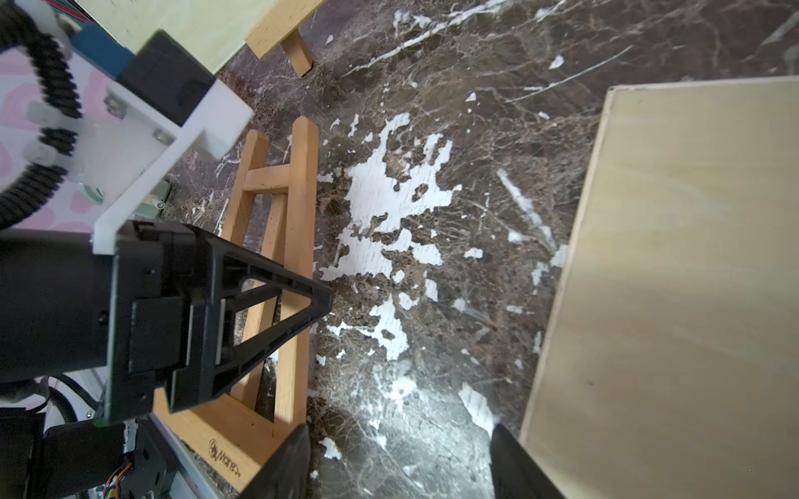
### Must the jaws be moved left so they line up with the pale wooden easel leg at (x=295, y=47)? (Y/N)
Y

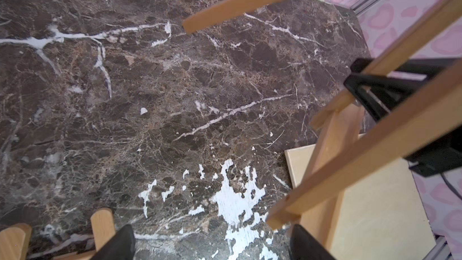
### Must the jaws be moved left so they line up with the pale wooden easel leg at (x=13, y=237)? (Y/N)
Y

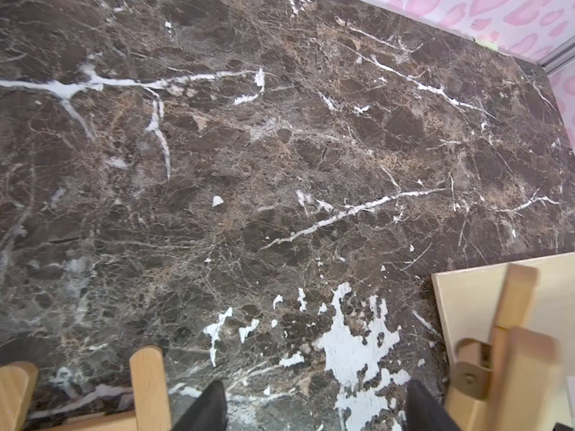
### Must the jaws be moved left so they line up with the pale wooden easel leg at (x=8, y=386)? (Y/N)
Y

